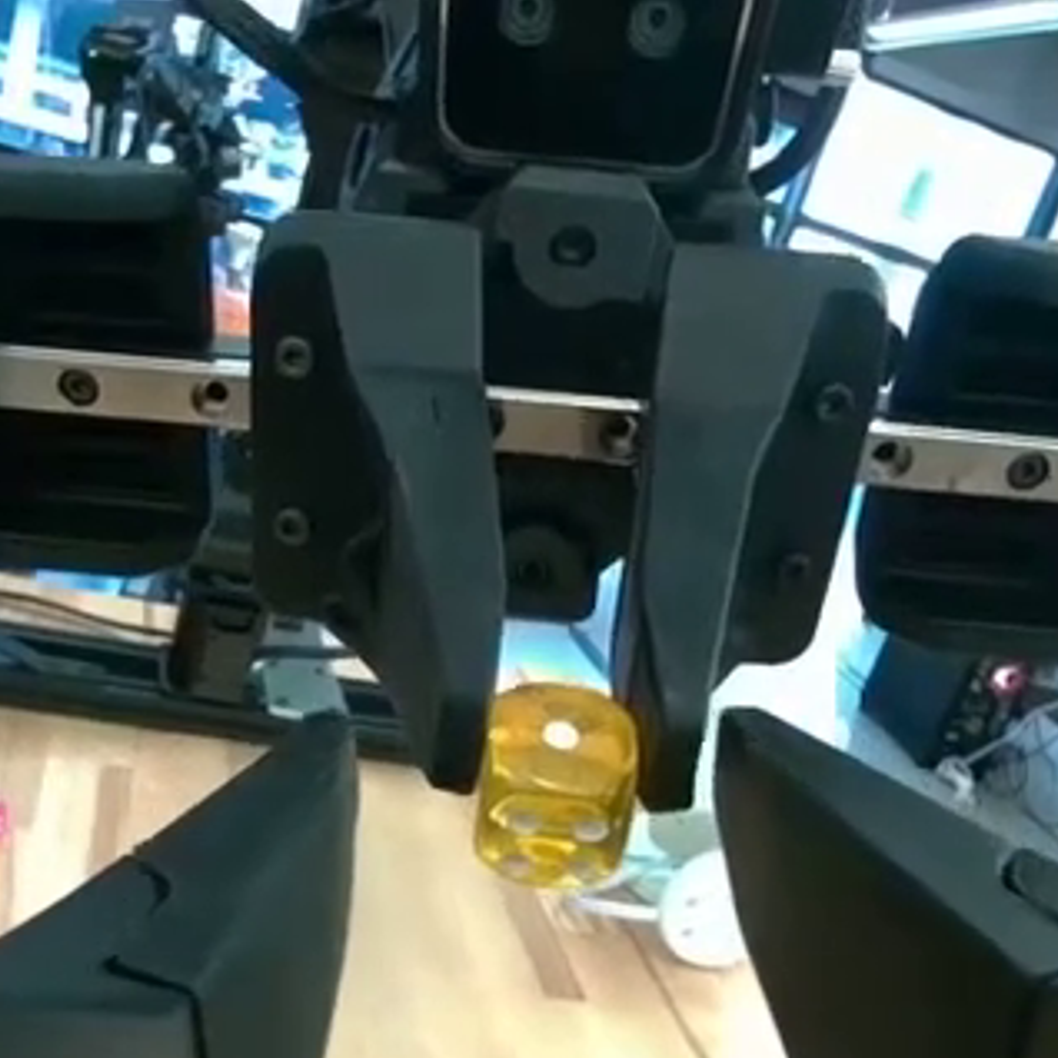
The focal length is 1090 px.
Query: narrower than 1.3 inches, the small yellow die?
A. No B. Yes
Result: B
